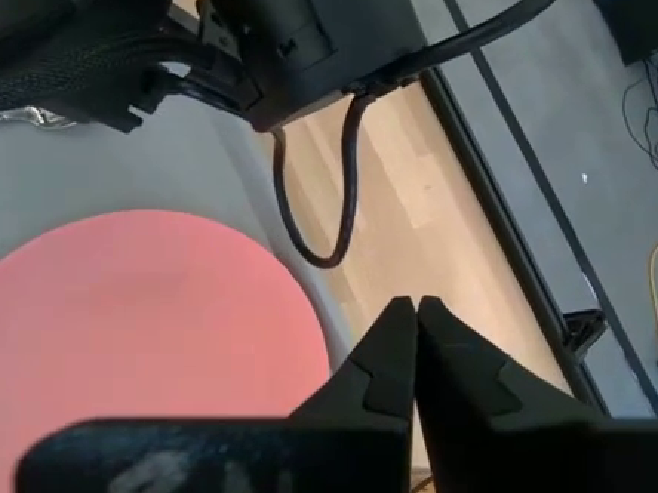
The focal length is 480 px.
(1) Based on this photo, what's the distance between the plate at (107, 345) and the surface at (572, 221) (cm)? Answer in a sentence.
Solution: The actual distance between the plate at (107, 345) and the surface at (572, 221) is close to 179.3 cm.
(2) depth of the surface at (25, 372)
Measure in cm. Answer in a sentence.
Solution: The depth of the surface at (25, 372) is 31.2 cm.
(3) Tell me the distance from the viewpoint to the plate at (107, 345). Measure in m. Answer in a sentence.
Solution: The plate at (107, 345) is at a depth of 0.334 m.
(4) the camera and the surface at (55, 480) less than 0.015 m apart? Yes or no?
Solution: no
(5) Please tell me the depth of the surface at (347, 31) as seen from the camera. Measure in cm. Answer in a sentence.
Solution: The z-distance from the camera to the surface at (347, 31) is 15.3 cm.
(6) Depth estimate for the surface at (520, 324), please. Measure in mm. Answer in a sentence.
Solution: Measured from the camera, the surface at (520, 324) is 505 mm away.
